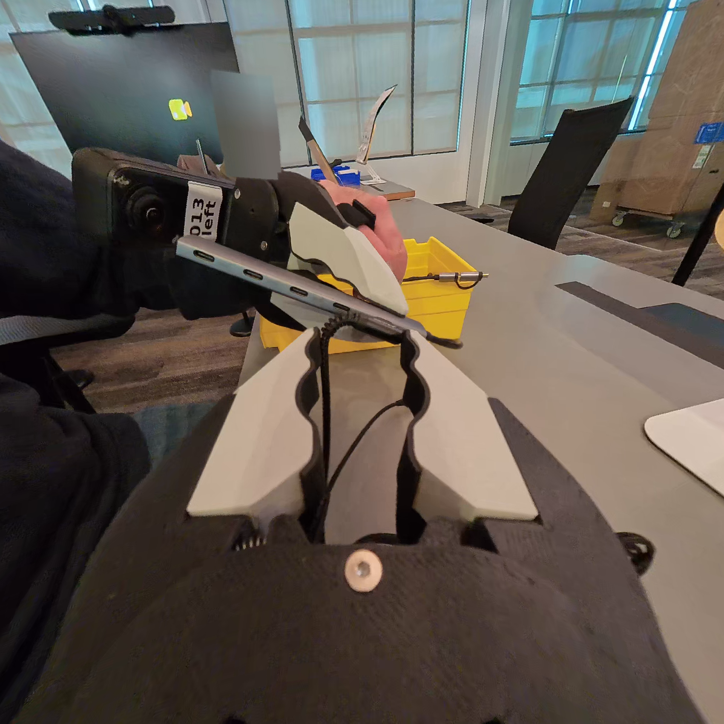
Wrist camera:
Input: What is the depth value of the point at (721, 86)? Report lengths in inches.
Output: 90.5 inches.
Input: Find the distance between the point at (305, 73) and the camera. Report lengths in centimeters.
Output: 394.3 centimeters.
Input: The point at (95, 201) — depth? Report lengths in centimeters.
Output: 14.3 centimeters.
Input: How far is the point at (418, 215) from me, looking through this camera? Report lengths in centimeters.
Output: 131.2 centimeters.
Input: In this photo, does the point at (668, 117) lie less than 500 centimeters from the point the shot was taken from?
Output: Yes.
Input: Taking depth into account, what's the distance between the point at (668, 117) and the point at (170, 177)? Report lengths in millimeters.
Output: 4248 millimeters.
